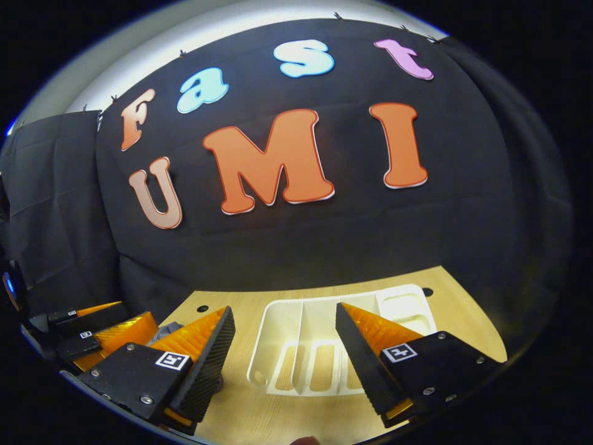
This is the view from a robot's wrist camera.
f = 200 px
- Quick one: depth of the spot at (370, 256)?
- 62.2 cm
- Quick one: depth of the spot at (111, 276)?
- 69.3 cm
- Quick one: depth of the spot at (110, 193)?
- 66.1 cm
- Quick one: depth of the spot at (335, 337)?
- 41.5 cm
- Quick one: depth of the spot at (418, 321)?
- 27.9 cm
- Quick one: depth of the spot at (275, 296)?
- 71.9 cm
